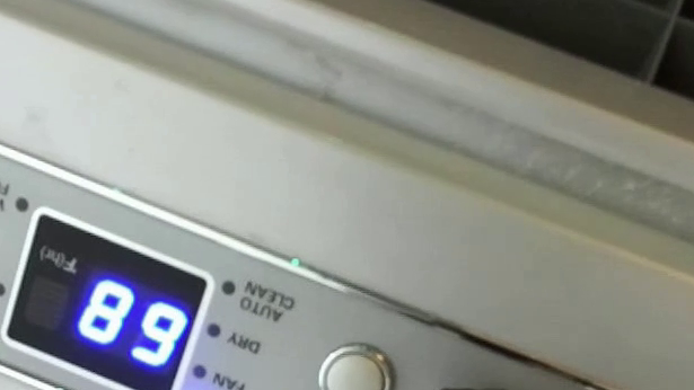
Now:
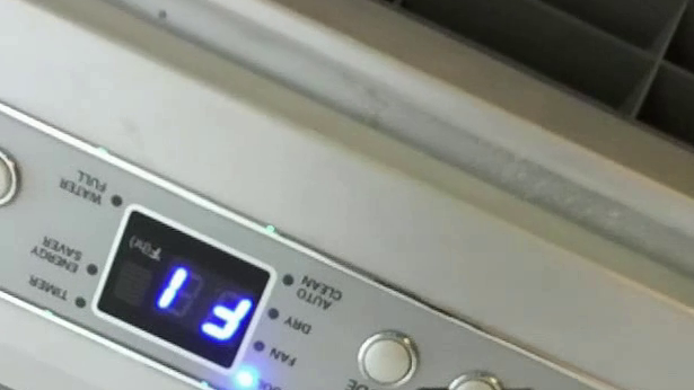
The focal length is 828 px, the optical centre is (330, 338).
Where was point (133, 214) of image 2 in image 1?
[42, 219]
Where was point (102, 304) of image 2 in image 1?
[12, 331]
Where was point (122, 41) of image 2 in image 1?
[19, 14]
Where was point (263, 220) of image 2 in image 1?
[196, 216]
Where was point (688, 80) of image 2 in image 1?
out of view
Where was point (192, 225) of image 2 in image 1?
[112, 229]
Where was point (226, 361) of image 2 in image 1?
out of view
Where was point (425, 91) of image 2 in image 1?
[383, 49]
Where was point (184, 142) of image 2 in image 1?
[97, 128]
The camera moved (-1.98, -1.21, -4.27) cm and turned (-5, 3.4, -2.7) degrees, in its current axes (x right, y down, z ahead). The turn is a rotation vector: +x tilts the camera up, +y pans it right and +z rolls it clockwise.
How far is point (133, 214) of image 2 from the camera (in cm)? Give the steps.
Same point in image 1: (42, 219)
Lens distortion: small
Without the rotation = (42, 219) rotated by (5, -3.4, 2.7) degrees = (-12, 125)
Disparity in x = -12 - 133 = -145 px
Pixels from centre = -12 - 330 = -342 px
Depth = (focal length × move right - pixels from centre × move ahead) / disparity = (828 × (-1.98) - (-342) × (-4.27)) / (-145) = (-1639.44 - 1460.34) / (-145) = -3099.78 / (-145) = 21.4 cm
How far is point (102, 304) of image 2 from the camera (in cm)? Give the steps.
Same point in image 1: (12, 331)
Lens distortion: small
Without the rotation = (12, 331) rotated by (5, -3.4, 2.7) degrees = (-45, 241)
Disparity in x = -45 - 102 = -147 px
Pixels from centre = -45 - 330 = -375 px
Depth = (focal length × move right - pixels from centre × move ahead) / disparity = (828 × (-1.98) - (-375) × (-4.27)) / (-147) = (-1639.44 - 1601.25) / (-147) = -3240.69 / (-147) = 22.0 cm
